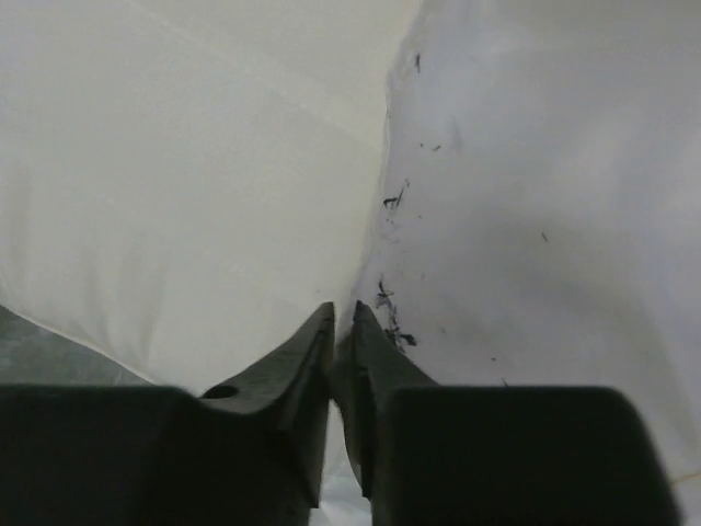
### What's the z-distance of pixel <371, 361> from the camera? (in cm) Digits only.
9.3

### Of pixel <458, 413> and pixel <590, 122>, which has the smaller depth?
pixel <458, 413>

### Tell me how far into the scene pixel <571, 141> sits, measured from the camera. (in cm) Digits only.
19.2

### Going by depth from the camera, is pixel <280, 294> the nearer one relative to pixel <583, 149>? True or false?
false

### Pixel <583, 149> and pixel <590, 122>: distance? (in cm) Digits only.
1.2

### From this vantage point, how far off is pixel <444, 286>? (in cm) Digits only.
20.7

